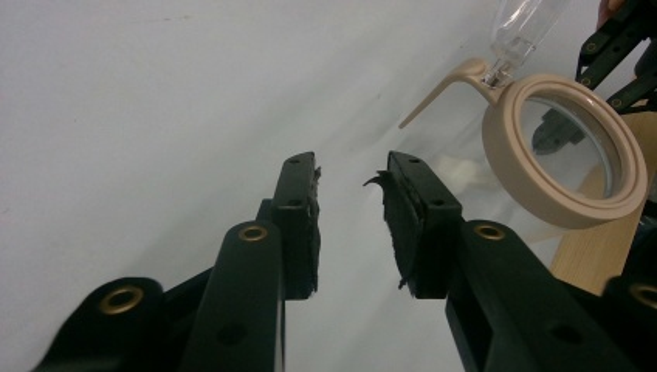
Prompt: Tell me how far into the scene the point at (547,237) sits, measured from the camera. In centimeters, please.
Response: 25.8 cm

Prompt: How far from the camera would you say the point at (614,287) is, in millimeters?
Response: 60 mm

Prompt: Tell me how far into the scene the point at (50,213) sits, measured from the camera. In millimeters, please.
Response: 176 mm

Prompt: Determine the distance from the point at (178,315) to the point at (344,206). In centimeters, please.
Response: 16.3 cm

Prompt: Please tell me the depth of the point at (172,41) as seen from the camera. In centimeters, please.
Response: 23.7 cm

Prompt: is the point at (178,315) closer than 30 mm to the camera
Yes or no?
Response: no

